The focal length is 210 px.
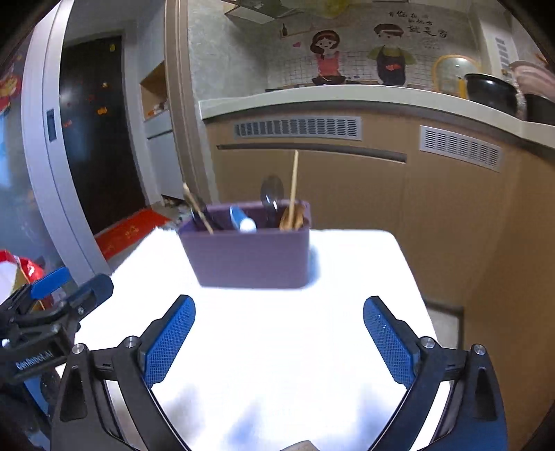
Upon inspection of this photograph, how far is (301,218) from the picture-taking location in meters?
0.313

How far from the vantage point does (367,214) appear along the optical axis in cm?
72.9

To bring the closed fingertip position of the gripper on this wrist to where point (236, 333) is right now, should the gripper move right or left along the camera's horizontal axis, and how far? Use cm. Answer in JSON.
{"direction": "left", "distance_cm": 5.6}

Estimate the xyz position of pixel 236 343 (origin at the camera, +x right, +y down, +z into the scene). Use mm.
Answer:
(-52, 134, 239)

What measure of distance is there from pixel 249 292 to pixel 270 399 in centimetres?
16.6

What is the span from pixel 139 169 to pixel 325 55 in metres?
2.056

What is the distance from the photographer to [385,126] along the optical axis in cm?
53.7

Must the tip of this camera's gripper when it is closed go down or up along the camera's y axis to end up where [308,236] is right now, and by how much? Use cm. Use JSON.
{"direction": "up", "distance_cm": 3.5}

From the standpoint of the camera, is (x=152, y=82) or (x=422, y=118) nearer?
(x=422, y=118)

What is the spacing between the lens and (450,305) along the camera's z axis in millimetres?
654

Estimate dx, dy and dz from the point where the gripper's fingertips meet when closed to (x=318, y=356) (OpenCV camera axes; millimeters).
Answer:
(45, 103, 85)

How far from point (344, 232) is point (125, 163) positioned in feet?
7.764

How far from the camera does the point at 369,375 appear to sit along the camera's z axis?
18.2 cm

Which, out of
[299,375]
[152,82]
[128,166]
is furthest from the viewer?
[128,166]

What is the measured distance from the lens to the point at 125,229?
1.756 metres

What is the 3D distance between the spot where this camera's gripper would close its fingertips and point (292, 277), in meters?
0.170

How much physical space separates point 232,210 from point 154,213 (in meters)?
2.116

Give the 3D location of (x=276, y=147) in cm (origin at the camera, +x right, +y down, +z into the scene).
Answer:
(-0.7, -35.5, 82.0)

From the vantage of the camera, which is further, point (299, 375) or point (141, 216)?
point (141, 216)

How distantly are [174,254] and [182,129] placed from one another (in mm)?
812

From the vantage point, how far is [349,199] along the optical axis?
742mm

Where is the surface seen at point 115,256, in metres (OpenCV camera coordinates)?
(-1.312, 0.171, 1.354)

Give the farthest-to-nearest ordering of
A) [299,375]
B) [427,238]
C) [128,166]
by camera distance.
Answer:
1. [128,166]
2. [427,238]
3. [299,375]

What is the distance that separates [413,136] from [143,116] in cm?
233.2

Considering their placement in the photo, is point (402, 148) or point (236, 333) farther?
point (402, 148)

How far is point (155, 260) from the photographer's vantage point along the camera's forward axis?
400 mm

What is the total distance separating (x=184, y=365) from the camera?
0.208m
